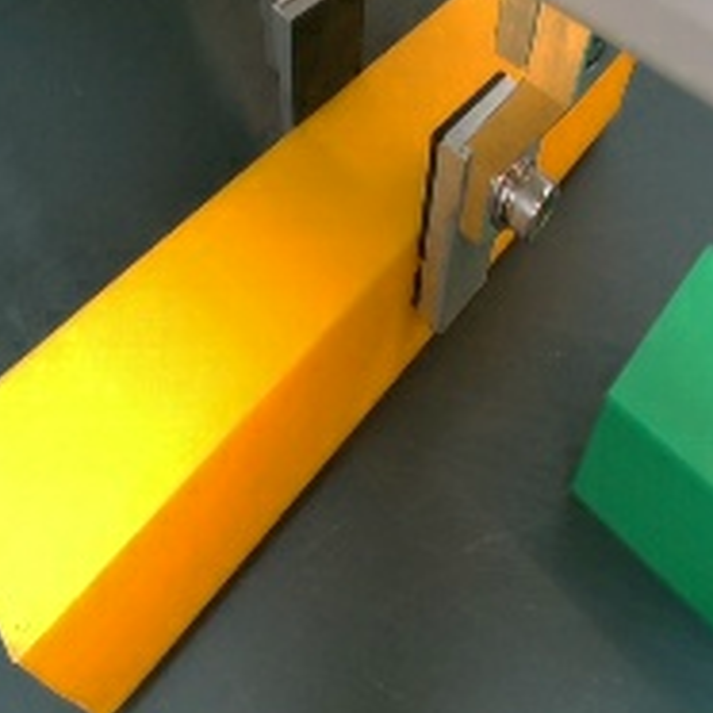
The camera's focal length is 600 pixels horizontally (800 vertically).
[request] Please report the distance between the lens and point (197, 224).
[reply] Its depth is about 12.1 centimeters.
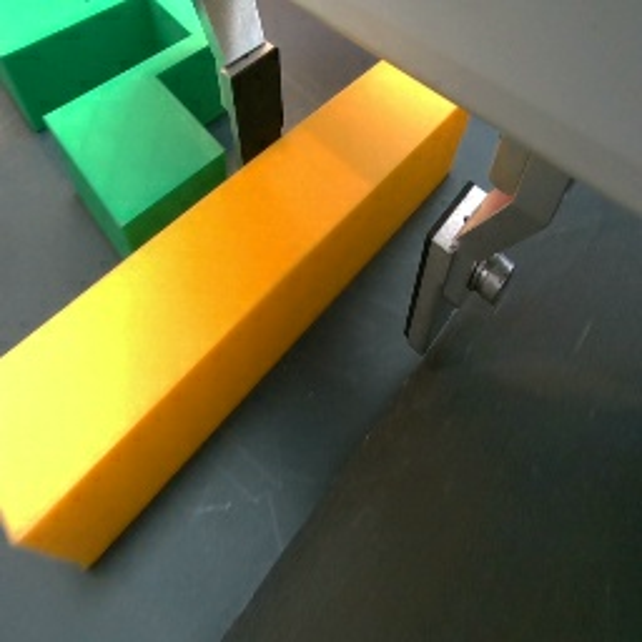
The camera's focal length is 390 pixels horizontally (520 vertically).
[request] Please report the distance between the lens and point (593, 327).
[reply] Its depth is about 10.5 centimeters.
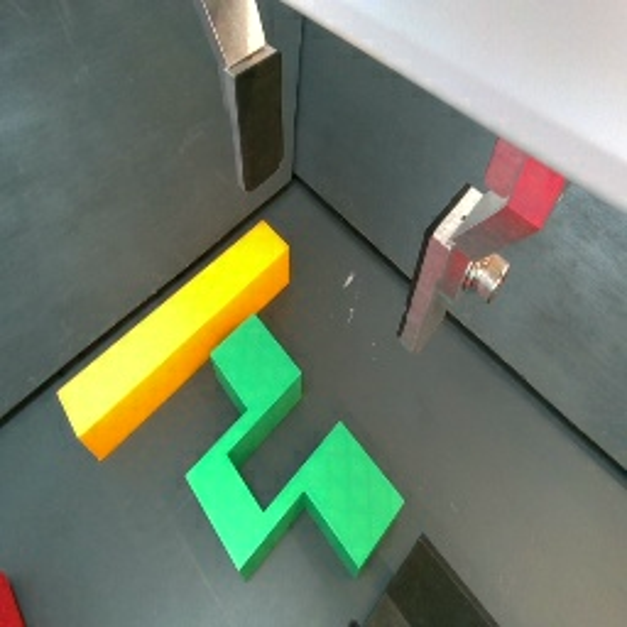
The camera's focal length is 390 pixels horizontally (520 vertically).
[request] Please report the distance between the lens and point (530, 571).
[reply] Its depth is about 26.0 centimeters.
